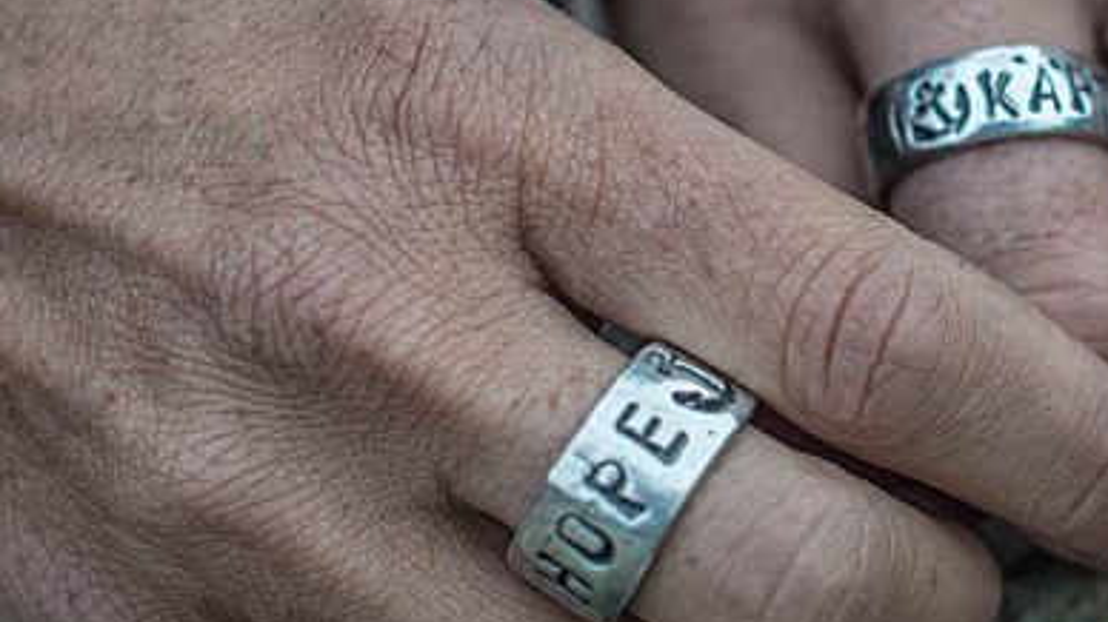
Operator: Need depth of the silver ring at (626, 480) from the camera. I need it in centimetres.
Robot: 19.4
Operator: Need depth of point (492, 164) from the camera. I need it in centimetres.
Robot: 20.3
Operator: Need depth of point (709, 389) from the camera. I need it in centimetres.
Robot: 19.9
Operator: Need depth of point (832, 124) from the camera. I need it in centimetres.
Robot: 23.1
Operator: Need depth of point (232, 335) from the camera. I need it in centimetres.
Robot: 20.1
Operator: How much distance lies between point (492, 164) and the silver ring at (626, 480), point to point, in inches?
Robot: 1.0
